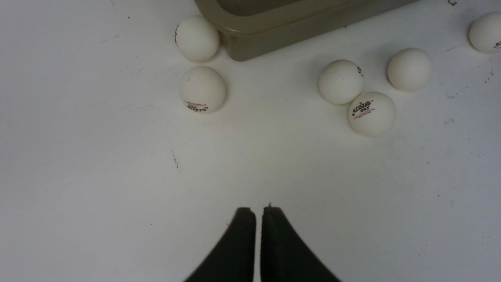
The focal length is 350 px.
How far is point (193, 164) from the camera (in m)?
0.306
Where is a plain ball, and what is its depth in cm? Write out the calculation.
Pixel: (411, 65)
Opposite edges: (409, 48), (409, 90)
Apparent size = 90 - 48 = 42 px
Real size ≈ 4.0 cm
Depth = focal length · real size / apparent size = 350 · 4.0 / 42 = 33.3 cm
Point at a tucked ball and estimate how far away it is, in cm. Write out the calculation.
Pixel: (197, 35)
Opposite edges: (179, 24), (213, 55)
Apparent size = √((213 - 179)² + (55 - 24)²) = 46 px
Real size ≈ 4.0 cm
Depth = focal length · real size / apparent size = 350 · 4.0 / 46 = 30.4 cm
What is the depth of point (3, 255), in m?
0.263
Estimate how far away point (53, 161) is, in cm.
29.4
